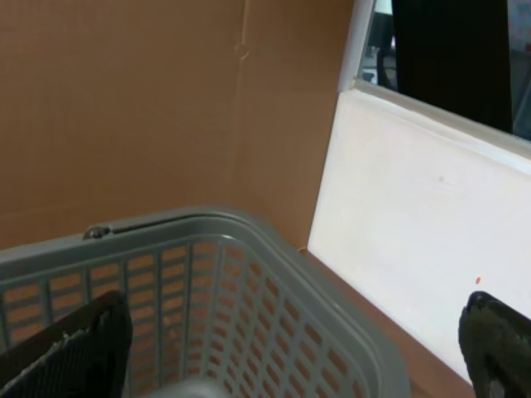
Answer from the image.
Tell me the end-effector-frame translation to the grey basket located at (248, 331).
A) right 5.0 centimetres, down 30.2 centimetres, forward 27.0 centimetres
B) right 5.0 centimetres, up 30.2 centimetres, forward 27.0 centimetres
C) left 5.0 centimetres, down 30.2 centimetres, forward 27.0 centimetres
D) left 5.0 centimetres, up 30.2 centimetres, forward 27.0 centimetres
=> C)
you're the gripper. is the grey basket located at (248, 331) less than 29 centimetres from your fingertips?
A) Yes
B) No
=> B)
